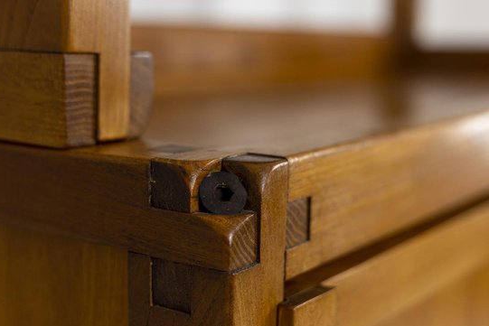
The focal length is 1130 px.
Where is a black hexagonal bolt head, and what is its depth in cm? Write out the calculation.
Position in the image: (222, 193)
Opposite edges: (199, 188), (246, 200)
Span in pixels = √((246 − 199)² + (200 − 188)²) = 49 px
True span ≈ 2.0 cm
Depth = focal length × true span / span in pixels = 1130 × 2.0 / 49 = 46.1 cm
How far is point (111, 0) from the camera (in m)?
0.515
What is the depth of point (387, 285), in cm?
57.3
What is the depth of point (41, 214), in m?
0.516
